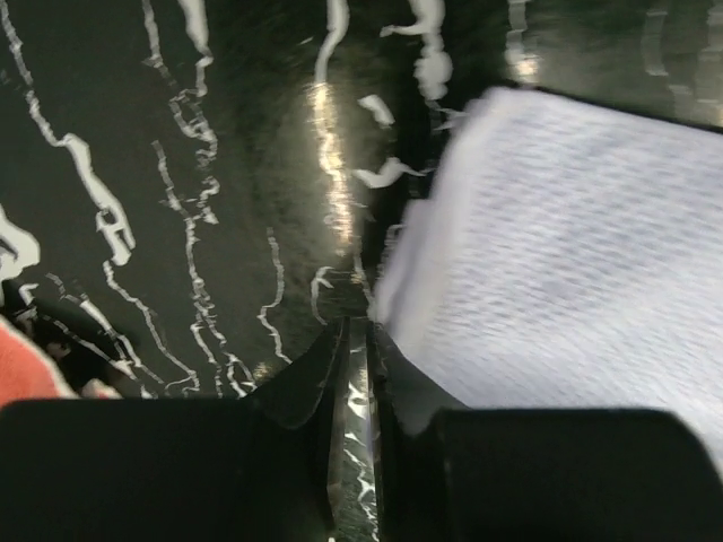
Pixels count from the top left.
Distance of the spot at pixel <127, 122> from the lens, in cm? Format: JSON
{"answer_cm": 14.9}
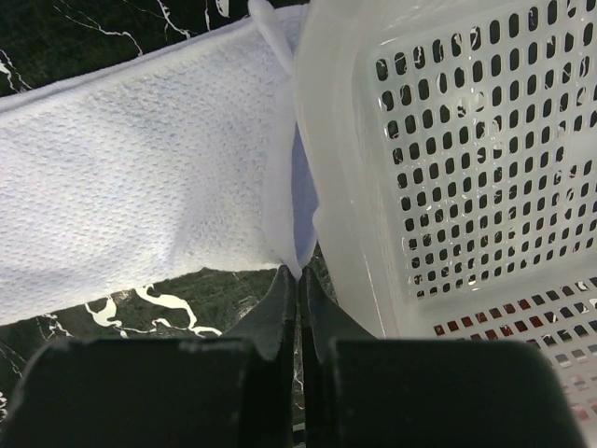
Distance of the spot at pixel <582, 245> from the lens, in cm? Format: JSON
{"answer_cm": 25.7}
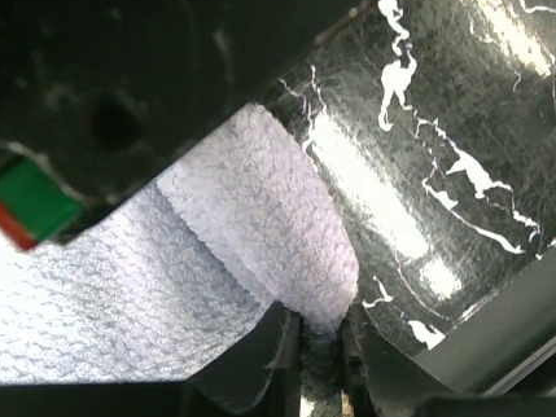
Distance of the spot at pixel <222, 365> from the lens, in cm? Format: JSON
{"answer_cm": 8.9}
